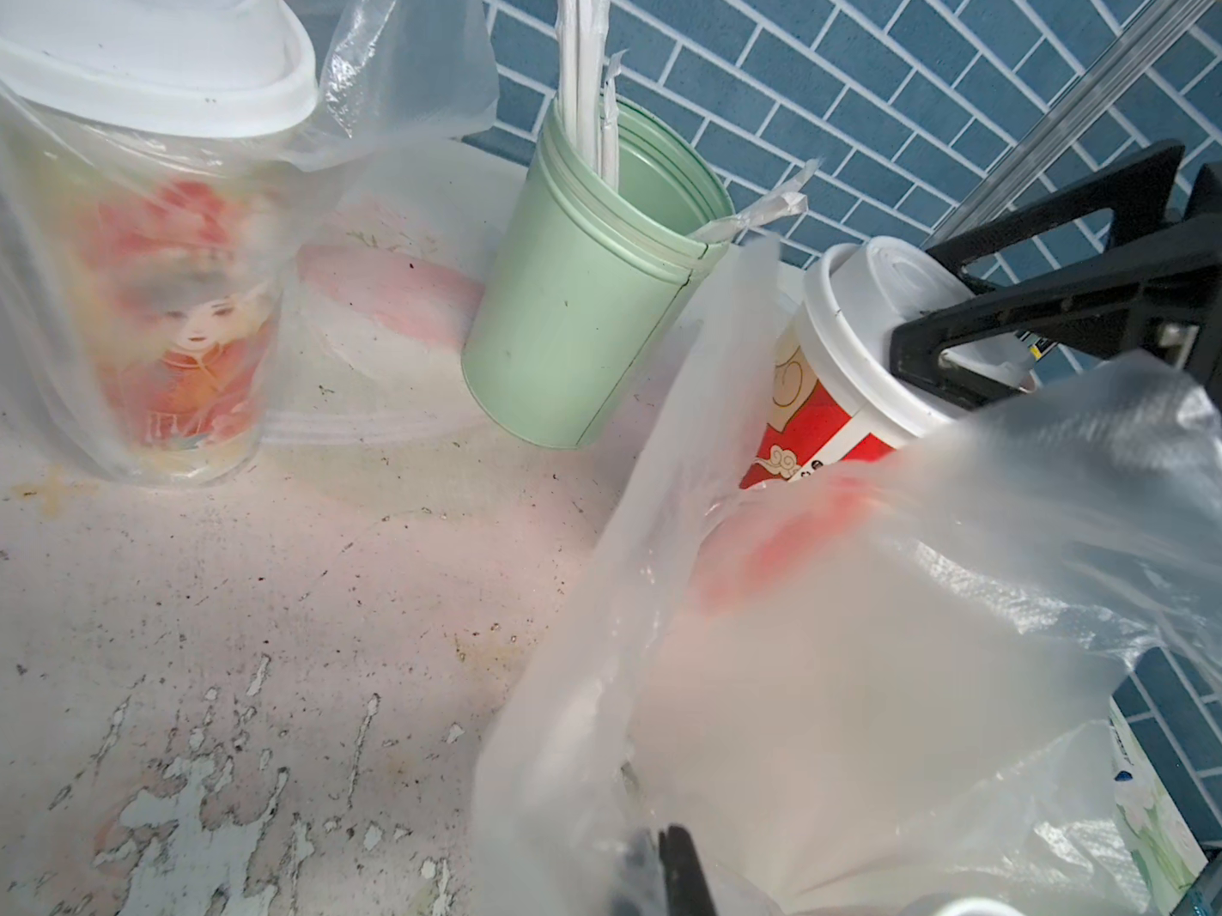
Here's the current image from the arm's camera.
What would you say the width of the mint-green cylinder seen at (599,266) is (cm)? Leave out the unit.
10.2
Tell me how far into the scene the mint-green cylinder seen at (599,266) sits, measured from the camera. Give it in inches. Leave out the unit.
11.1
